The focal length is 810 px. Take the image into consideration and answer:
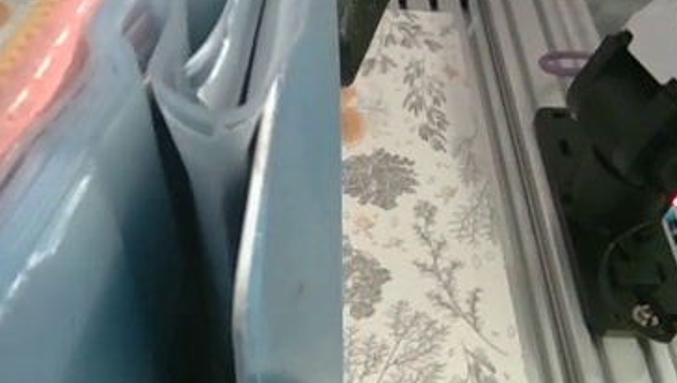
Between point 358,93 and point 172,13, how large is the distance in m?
0.609

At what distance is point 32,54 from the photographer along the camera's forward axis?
6.7 cm

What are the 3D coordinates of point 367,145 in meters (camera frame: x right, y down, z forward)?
(0.021, -0.036, 0.642)

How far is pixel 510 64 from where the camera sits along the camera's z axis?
0.713 m

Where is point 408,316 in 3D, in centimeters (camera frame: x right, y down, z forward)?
(4.4, 8.3, 55.1)

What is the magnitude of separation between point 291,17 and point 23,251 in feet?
0.133

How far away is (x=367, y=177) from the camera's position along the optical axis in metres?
0.622

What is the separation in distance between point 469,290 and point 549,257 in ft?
0.221

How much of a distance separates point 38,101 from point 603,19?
0.765 meters

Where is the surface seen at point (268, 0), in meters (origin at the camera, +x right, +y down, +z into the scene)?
(-0.008, -0.021, 0.087)

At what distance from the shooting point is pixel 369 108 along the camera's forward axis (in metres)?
0.667

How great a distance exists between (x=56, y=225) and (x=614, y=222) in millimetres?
547

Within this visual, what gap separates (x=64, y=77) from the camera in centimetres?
6.7

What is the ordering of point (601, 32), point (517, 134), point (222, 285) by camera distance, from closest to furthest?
point (222, 285) < point (517, 134) < point (601, 32)

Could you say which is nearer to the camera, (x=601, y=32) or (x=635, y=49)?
(x=635, y=49)

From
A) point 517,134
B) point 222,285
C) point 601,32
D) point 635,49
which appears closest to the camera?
point 222,285

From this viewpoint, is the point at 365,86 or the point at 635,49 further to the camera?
the point at 365,86

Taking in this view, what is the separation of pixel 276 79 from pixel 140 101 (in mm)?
20

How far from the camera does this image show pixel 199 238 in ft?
0.287

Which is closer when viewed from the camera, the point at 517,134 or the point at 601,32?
the point at 517,134

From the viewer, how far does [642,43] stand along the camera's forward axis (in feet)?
1.620

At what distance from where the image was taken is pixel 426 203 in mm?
613

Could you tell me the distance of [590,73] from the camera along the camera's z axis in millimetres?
530
